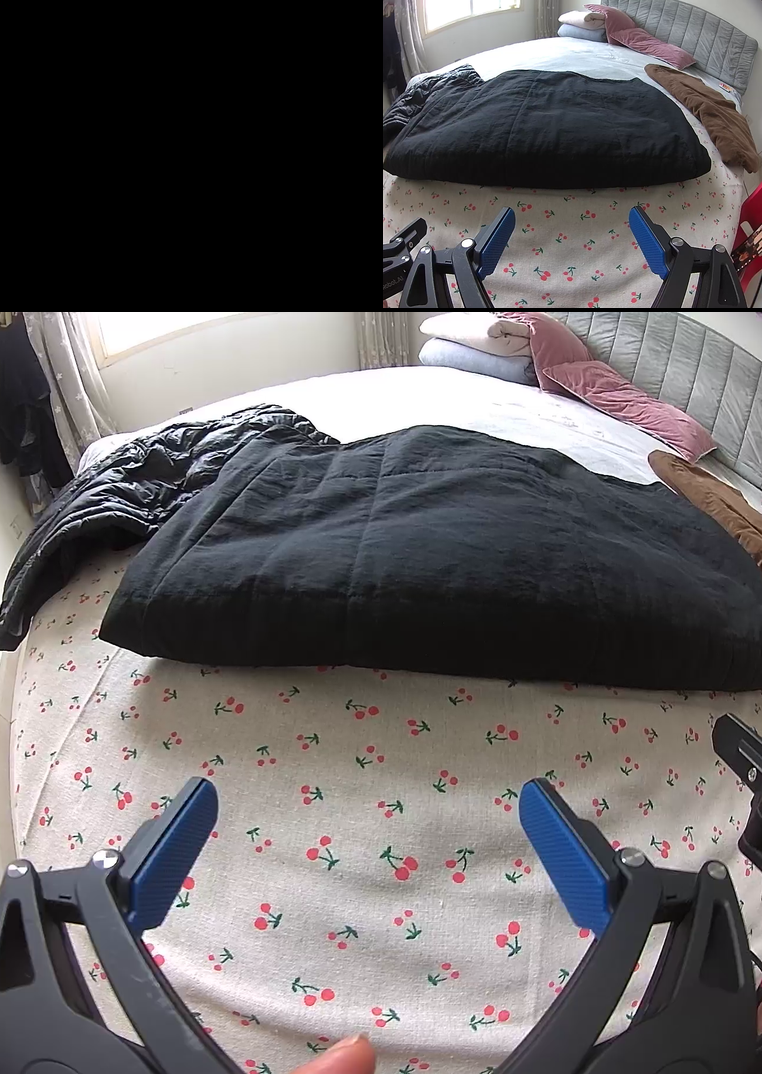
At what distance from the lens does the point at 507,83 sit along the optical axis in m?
0.30

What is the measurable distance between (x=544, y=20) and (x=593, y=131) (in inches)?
100.80

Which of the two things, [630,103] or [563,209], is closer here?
[563,209]

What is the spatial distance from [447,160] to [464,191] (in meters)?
0.06

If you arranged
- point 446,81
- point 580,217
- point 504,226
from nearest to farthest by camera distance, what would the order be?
1. point 504,226
2. point 580,217
3. point 446,81

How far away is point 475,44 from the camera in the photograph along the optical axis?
1619mm

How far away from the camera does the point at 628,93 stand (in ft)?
0.97

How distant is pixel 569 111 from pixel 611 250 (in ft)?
0.59

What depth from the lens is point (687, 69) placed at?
0.93m

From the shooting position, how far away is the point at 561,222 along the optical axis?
181mm

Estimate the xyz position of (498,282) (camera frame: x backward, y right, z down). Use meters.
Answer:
(-0.121, -0.076, 0.130)

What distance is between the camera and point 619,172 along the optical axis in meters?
0.19

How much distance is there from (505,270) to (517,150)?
0.13 m

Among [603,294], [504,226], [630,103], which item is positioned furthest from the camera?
[630,103]

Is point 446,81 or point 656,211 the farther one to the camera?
point 446,81

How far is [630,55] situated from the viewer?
3.017ft

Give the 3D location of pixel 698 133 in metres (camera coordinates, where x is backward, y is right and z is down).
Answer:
(-0.349, 0.334, -0.060)

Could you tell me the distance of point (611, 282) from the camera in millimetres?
132

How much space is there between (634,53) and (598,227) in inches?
48.85

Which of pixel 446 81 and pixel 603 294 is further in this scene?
pixel 446 81

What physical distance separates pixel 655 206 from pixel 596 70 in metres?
0.56

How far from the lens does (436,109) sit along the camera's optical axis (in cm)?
25.9

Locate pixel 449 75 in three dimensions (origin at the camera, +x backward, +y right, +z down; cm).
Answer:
(-43.3, -44.3, -29.2)
